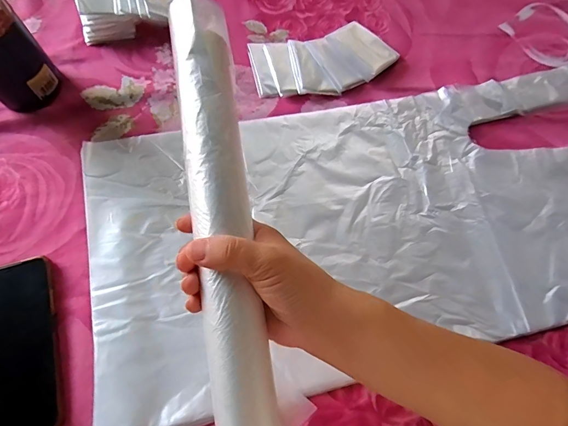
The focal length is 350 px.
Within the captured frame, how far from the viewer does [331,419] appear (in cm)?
32.8

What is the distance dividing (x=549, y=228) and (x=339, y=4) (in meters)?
0.413

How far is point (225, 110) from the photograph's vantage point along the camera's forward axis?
0.795 ft

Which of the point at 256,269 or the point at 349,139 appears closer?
the point at 256,269

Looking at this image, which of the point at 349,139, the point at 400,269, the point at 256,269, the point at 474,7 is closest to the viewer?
the point at 256,269

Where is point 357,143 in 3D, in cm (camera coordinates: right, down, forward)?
(9.0, -8.5, 43.3)

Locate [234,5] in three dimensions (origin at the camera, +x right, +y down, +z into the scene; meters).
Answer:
(-0.071, -0.298, 0.506)

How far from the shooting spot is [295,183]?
0.404 m

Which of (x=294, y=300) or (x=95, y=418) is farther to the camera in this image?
(x=95, y=418)

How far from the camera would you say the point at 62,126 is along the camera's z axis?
42.3 cm

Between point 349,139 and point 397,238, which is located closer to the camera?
point 397,238

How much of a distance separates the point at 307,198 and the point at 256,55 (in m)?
0.212

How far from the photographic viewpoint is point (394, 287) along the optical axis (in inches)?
14.60

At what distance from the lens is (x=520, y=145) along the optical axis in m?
0.457

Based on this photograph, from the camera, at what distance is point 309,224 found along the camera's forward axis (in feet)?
1.286

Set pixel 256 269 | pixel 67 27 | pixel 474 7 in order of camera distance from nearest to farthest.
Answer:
pixel 256 269 → pixel 67 27 → pixel 474 7

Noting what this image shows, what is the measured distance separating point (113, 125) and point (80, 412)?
308mm

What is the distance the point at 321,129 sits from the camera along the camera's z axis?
0.435 meters

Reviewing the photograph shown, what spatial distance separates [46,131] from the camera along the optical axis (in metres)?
0.420

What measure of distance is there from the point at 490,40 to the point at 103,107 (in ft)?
1.773

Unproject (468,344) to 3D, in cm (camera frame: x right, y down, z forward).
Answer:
(13.2, 9.4, 25.2)

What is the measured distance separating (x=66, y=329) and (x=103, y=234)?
0.317 feet

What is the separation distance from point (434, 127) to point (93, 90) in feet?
1.407
